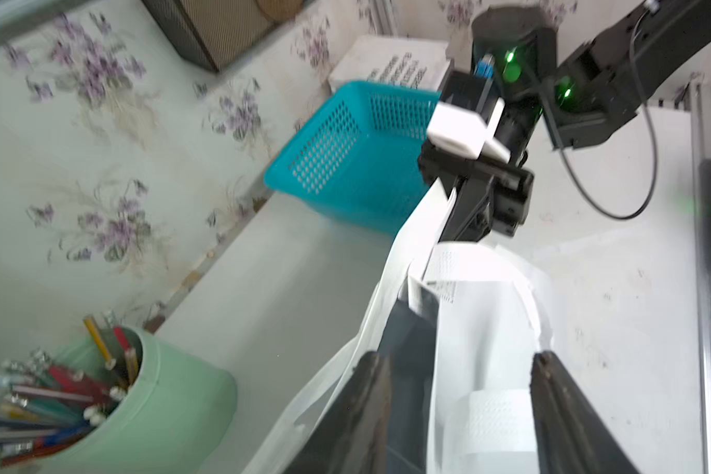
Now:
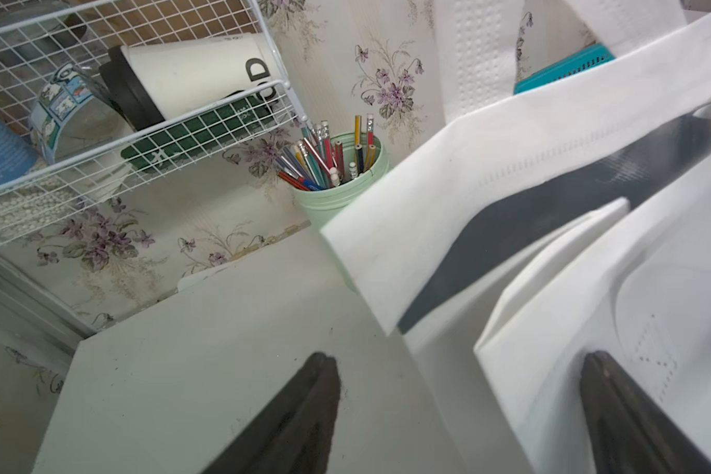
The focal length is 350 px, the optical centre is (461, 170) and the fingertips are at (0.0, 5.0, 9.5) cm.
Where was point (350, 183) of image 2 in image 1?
[121, 407]
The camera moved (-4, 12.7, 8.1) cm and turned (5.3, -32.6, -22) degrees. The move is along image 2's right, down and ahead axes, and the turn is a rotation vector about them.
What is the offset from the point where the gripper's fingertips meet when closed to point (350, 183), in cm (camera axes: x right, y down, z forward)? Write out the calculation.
Same point in image 1: (121, 407)
Lens distortion: small, but non-square pixels can throw off triangulation
Depth by eye ≈ 33.7 cm
Right of the camera = (x − centre x) × depth ÷ focal length = (350 − 461) × 33.7 ÷ 350 = -10.7 cm
Down from the camera = (y − centre y) × depth ÷ focal length = (183 − 170) × 33.7 ÷ 350 = 1.3 cm
Offset = (right, down, depth) − fingertips = (-10.7, 1.3, 33.7) − (0.0, 5.0, 9.5) = (-10.7, -3.7, 24.2) cm
Would the fingertips close on that exact spot? no
